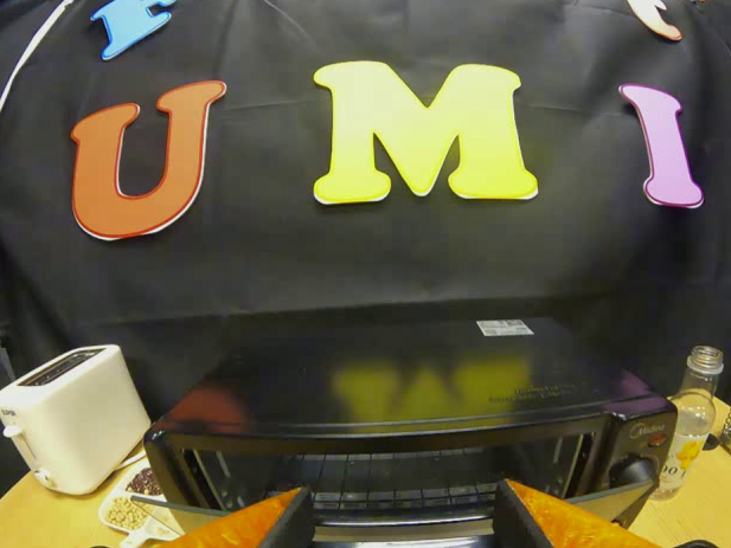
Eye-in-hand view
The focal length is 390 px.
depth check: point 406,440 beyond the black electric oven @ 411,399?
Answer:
no
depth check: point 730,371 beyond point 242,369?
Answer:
yes
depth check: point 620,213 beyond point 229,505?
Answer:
yes
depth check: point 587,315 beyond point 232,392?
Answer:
yes
